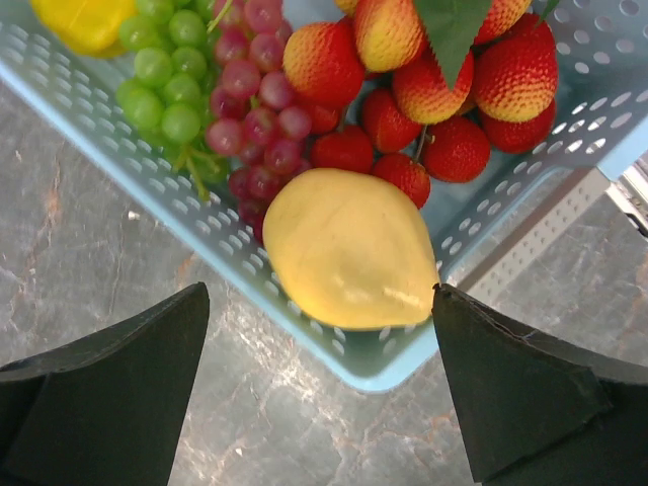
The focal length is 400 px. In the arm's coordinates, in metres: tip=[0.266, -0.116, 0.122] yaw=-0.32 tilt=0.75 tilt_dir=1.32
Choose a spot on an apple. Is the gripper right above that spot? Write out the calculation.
Apple: at (349, 248)
Going straight down, the gripper lands at: (322, 276)
Error right in the image ≈ 0.012 m
Error up in the image ≈ 0.012 m
Image right, in the arm's axes = (cos(yaw), sin(yaw)) = (cos(-0.32), sin(-0.32)) = (0.949, -0.315)
Image up, in the arm's axes = (-sin(yaw), cos(yaw)) = (0.315, 0.949)
Move = error right * image right + error up * image up = 0.012 * (0.949, -0.315) + 0.012 * (0.315, 0.949) = (0.015, 0.008) m
New position = tip + move = (0.266, -0.116) + (0.015, 0.008) = (0.281, -0.108) m
Length of the move = sqrt(0.015^2 + 0.008^2) = 0.017 m
Lined up (within 0.02 m)? 0.017 < 0.02, so yes
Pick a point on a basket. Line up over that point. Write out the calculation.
Basket: at (91, 101)
Going straight down, the gripper lands at: (322, 276)
Error right in the image ≈ -0.125 m
Error up in the image ≈ 0.083 m
Image right, in the arm's axes = (cos(yaw), sin(yaw)) = (cos(-0.32), sin(-0.32)) = (0.949, -0.315)
Image up, in the arm's axes = (-sin(yaw), cos(yaw)) = (0.315, 0.949)
Move = error right * image right + error up * image up = -0.125 * (0.949, -0.315) + 0.083 * (0.315, 0.949) = (-0.092, 0.118) m
New position = tip + move = (0.266, -0.116) + (-0.092, 0.118) = (0.174, 0.002) m
Length of the move = sqrt((-0.092)^2 + 0.118^2) = 0.150 m
Lined up before the move (within 0.02 m)? 0.150 >= 0.02, so no
